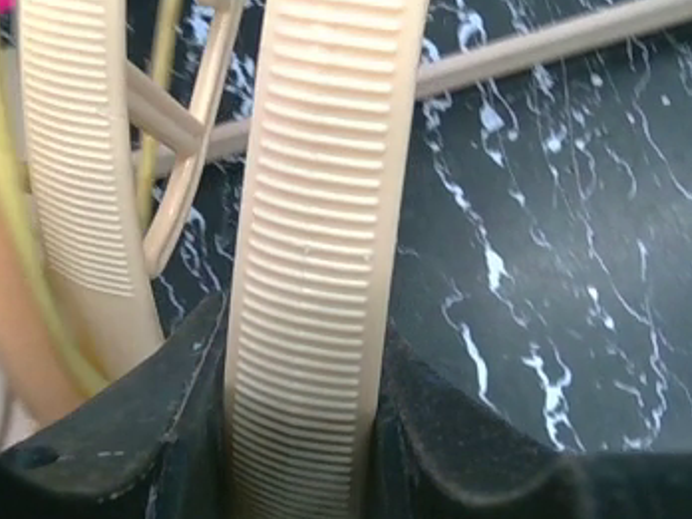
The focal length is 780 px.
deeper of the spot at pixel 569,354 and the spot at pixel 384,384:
spot at pixel 569,354
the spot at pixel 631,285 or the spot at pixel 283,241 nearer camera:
spot at pixel 283,241
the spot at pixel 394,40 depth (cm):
9
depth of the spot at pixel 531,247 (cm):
56
